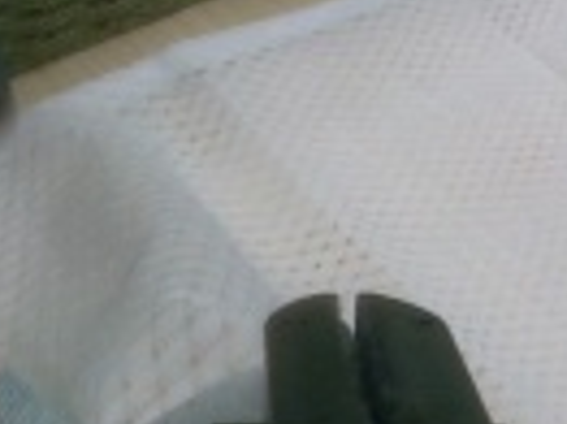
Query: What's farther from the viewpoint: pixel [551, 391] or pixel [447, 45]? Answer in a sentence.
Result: That's pixel [447, 45].
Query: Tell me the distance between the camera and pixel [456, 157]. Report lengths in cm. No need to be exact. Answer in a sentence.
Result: It's roughly 34 cm from the lens.
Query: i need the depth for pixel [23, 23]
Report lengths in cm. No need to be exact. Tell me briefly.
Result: 31 cm.
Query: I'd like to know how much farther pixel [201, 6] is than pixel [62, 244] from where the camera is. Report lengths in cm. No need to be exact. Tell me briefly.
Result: Something like 11 cm.
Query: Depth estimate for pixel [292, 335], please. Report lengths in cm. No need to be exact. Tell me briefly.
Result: About 10 cm from the camera.
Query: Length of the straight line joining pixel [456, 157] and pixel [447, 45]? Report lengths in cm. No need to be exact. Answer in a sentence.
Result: That's roughly 6 cm.
